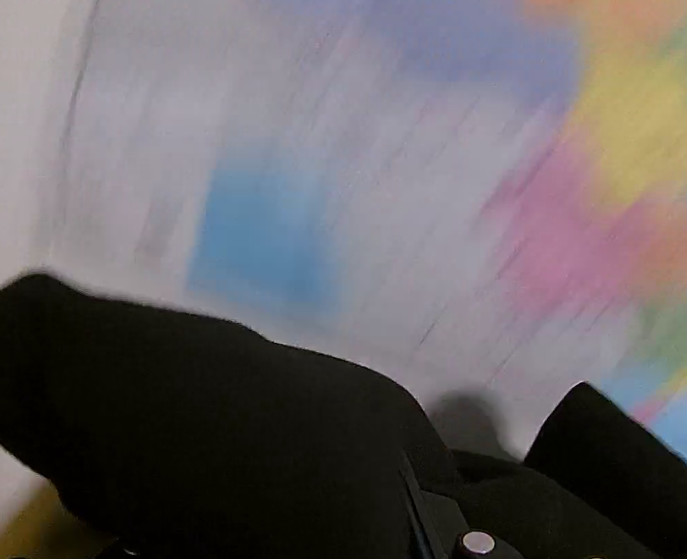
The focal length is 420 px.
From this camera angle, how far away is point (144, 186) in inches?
10.43

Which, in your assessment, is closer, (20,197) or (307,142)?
(307,142)

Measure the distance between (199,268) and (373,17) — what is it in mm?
197

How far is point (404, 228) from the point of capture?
9.63 inches

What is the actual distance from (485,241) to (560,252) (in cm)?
4.8

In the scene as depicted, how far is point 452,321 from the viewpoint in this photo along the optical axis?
0.835 feet

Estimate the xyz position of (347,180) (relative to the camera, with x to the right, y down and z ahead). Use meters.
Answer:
(0.003, -0.058, 0.242)

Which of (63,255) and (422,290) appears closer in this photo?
(422,290)

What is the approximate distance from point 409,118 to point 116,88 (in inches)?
7.82

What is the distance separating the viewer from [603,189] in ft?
0.70

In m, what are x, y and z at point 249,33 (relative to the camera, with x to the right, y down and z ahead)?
(-0.052, -0.154, 0.223)

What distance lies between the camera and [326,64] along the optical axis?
0.733ft

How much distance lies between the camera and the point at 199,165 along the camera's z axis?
0.25 meters

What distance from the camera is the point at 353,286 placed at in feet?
0.85

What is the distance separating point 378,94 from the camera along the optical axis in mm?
225

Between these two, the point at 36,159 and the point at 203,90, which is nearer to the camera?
the point at 203,90

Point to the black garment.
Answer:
(201,434)

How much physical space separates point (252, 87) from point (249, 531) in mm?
236
